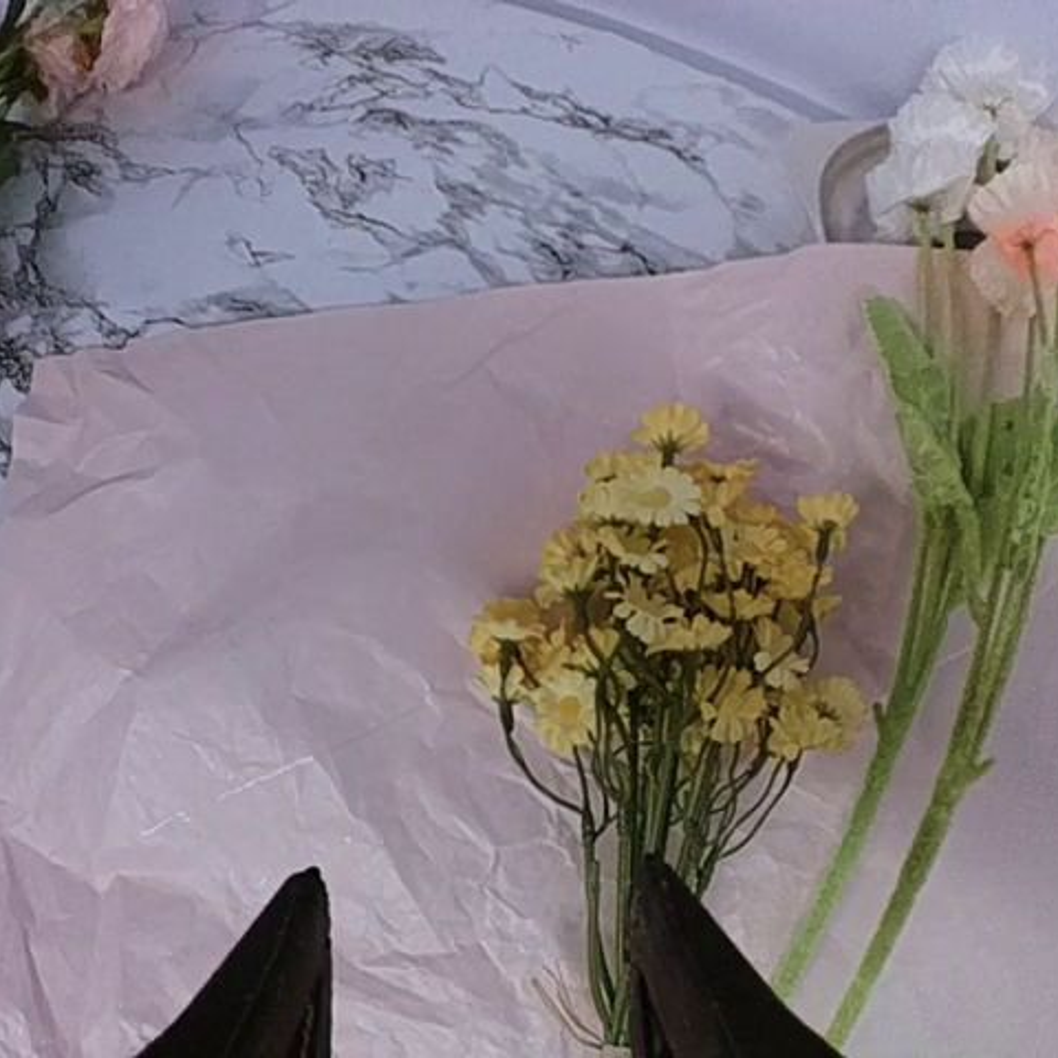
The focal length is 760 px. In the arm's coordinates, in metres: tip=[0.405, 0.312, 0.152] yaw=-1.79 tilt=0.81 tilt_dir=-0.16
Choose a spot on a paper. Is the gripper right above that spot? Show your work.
Paper: pixel (272, 620)
Where the gripper would land: (502, 843)
Error right in the picture ≈ -0.073 m
Error up in the picture ≈ 0.071 m
Picture right, in the arm's axes = (cos(yaw), sin(yaw)) = (cos(-1.79), sin(-1.79)) = (-0.217, -0.976)
Picture up, in the arm's axes = (-sin(yaw), cos(yaw)) = (0.976, -0.217)
Move = error right · picture right + error up · picture up = -0.073 · (-0.217, -0.976) + 0.071 · (0.976, -0.217) = (0.085, 0.056) m
Goal = tip + move = (0.405, 0.312) + (0.085, 0.056) = (0.490, 0.368) m
Distance to move = √(0.085² + 0.056²) = 0.102 m
Lined up (within 0.02 m)? 0.102 ≥ 0.02, so no
